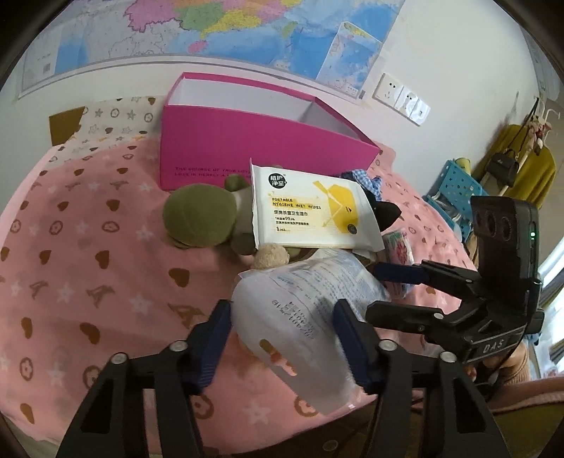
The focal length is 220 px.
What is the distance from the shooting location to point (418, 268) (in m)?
0.154

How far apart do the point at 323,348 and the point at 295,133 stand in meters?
0.207

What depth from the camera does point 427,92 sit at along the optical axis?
432 millimetres

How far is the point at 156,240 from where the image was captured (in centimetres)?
17.0

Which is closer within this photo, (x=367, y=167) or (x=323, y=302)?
(x=323, y=302)

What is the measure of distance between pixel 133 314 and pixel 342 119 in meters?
0.398

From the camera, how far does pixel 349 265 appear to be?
151mm

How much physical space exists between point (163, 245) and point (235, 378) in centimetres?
12.4

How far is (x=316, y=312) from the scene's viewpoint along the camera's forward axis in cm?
11.1

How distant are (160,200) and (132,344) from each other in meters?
0.151

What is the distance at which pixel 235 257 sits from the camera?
18.8cm

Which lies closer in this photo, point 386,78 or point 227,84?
point 227,84

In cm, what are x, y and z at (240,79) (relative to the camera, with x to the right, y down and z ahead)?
(-7.8, -30.7, 31.1)

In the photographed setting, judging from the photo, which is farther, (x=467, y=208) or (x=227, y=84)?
(x=467, y=208)

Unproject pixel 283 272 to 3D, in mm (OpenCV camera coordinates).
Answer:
(0, 15, 127)

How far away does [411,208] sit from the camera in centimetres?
39.8

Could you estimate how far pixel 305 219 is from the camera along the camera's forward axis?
17.3cm
